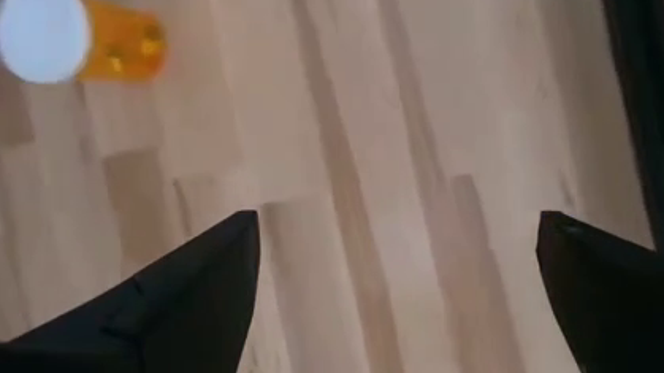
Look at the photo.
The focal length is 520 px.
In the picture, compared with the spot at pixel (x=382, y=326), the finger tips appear higher.
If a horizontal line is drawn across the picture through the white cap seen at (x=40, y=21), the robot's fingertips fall below it.
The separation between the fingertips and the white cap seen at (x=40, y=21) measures 19.8 cm.
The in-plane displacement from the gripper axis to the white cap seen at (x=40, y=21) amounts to 14.7 cm left and 2.7 cm up.
